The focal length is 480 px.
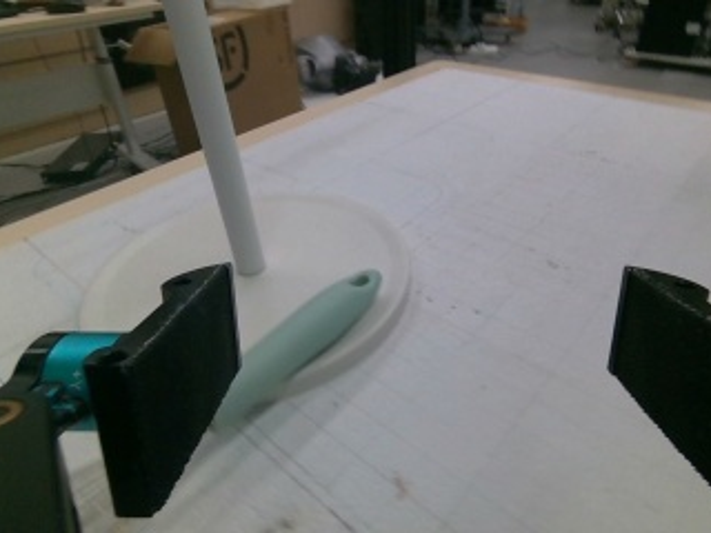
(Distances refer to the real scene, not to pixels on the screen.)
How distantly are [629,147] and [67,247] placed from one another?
515 millimetres

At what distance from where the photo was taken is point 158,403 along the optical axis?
71 millimetres

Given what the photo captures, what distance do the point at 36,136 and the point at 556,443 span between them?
2708 mm

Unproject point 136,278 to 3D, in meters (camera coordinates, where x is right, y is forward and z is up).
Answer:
(-0.144, 0.325, -0.008)

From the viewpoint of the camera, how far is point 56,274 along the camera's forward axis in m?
0.354

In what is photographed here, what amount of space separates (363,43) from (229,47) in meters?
1.741

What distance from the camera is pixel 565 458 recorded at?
0.695 ft

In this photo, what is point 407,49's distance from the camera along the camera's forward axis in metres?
1.473

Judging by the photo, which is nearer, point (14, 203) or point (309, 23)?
point (14, 203)

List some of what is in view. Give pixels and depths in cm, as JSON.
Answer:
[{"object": "mint whisk handle", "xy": [301, 334], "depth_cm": 24.6}]

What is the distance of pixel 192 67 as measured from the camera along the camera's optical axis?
0.803 feet

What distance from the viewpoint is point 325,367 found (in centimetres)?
25.2

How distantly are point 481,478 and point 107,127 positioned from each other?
2.646 meters

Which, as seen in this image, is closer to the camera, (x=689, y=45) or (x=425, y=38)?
(x=689, y=45)

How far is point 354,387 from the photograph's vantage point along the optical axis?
0.830 ft

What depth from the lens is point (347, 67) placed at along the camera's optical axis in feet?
8.111

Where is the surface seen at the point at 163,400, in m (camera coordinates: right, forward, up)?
(-0.028, 0.073, -0.020)

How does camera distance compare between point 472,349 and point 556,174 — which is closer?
point 472,349
